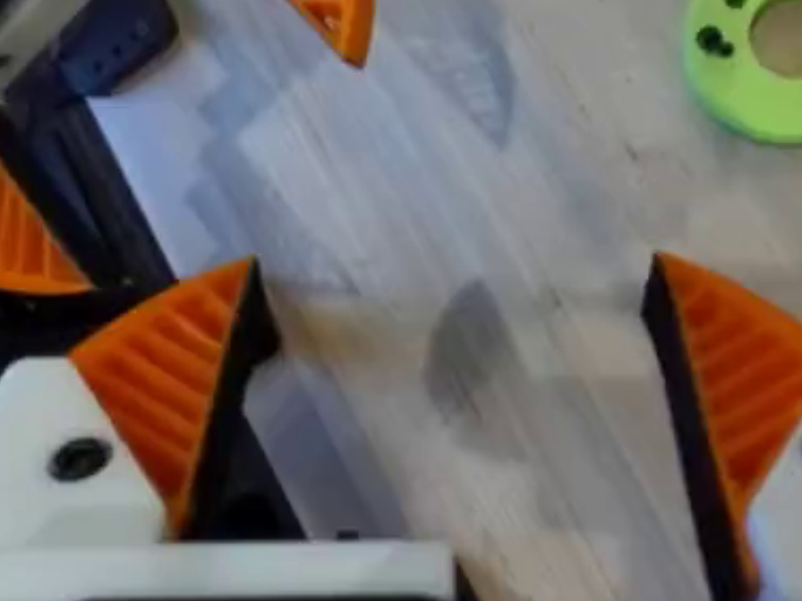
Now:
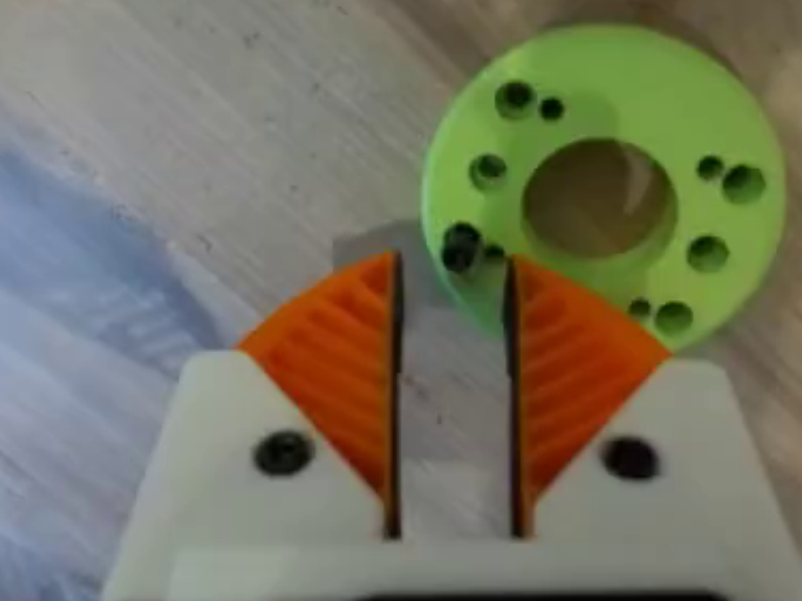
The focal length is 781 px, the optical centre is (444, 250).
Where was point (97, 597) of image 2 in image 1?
[338, 279]
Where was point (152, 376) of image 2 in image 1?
[453, 111]
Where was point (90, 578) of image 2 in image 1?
[339, 264]
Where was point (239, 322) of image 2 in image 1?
[531, 83]
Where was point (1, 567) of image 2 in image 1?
[280, 240]
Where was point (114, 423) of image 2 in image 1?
[415, 140]
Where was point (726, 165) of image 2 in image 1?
out of view
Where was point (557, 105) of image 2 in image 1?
out of view
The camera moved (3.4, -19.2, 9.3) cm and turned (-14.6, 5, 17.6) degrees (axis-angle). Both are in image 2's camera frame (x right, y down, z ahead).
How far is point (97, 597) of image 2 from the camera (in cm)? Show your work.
In image 1: (338, 279)
Lens distortion: small
With the camera's turn undone = (338, 279) rotated by (14.6, -5, -17.6) degrees = (249, 122)
Disparity in y = 122 - 597 = -475 px
Pixels from centre = 122 - 250 = -128 px
Depth = (focal length * move down - pixels from centre * move ahead) / disparity = (781 * (-19.2) - (-128) * 9.3) / (-475) = (-14995.2 - (-1190.4)) / (-475) = -13804.8 / (-475) = 29.1 cm
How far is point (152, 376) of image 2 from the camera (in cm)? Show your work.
In image 1: (453, 111)
Lens distortion: small
With the camera's turn undone = (453, 111) rotated by (14.6, -5, -17.6) degrees = (305, -92)
Disparity in y = -92 - 376 = -468 px
Pixels from centre = -92 - 250 = -342 px
Depth = (focal length * move down - pixels from centre * move ahead) / disparity = (781 * (-19.2) - (-342) * 9.3) / (-468) = (-14995.2 - (-3180.6)) / (-468) = -11814.6 / (-468) = 25.2 cm
